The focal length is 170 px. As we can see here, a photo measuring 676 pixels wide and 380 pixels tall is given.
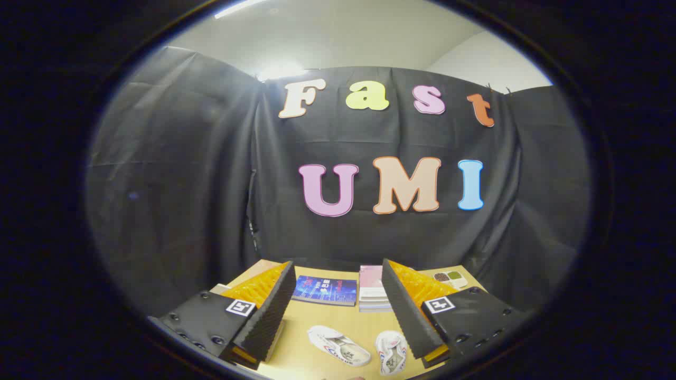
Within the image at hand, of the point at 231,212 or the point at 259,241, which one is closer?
the point at 231,212

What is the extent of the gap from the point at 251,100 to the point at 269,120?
8.75 inches

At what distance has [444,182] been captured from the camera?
0.77 m

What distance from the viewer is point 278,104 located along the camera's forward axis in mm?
842

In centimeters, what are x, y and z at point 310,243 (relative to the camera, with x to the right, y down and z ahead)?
(-16.7, 28.5, 88.7)

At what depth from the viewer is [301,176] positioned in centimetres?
86.9

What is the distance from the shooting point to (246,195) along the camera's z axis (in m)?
0.87

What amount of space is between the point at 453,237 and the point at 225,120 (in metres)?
1.40

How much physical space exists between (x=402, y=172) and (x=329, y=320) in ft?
2.59

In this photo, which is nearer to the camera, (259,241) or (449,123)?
(449,123)

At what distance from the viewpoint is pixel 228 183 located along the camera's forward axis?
790 mm

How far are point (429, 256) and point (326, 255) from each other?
0.56 m

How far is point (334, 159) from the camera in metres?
0.84

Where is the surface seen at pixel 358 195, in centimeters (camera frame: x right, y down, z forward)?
(8.1, -0.6, 83.4)

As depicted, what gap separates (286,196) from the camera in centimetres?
87.9

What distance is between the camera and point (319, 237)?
2.885 feet

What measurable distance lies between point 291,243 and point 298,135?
670mm

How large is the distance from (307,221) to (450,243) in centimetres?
78.5

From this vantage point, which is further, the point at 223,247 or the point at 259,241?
the point at 259,241

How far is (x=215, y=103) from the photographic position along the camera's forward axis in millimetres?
558

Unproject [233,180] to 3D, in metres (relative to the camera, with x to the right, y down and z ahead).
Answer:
(-0.588, -0.101, 0.802)
